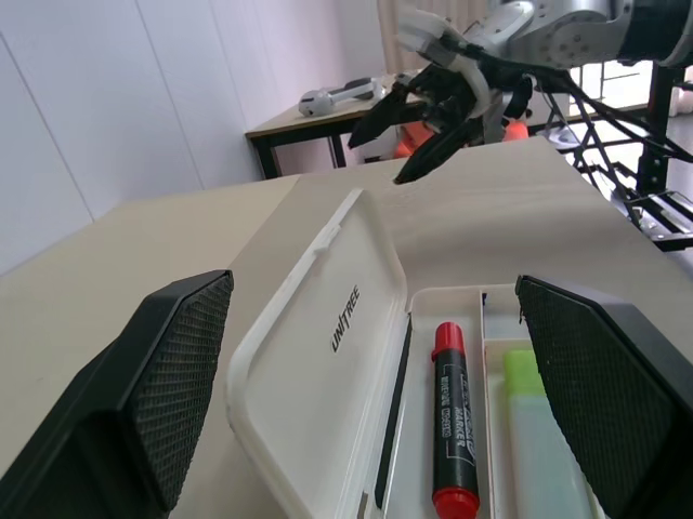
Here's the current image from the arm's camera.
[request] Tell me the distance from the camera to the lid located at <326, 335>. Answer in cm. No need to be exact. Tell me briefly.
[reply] 20 centimetres.
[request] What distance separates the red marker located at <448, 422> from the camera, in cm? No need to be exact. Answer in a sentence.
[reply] I'd say 20 centimetres.
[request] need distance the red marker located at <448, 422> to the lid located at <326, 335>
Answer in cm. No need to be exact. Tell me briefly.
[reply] approx 7 centimetres
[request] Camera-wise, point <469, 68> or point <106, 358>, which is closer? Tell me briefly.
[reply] Going with point <106, 358>.
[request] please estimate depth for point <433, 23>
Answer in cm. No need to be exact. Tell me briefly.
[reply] 30 centimetres.
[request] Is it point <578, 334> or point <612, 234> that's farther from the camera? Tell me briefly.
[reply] Probably point <612, 234>.
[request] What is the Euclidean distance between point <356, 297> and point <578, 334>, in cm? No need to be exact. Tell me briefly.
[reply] Just about 17 centimetres.
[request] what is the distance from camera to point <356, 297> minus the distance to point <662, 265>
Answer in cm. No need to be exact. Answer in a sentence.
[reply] Depth difference is -6 centimetres.
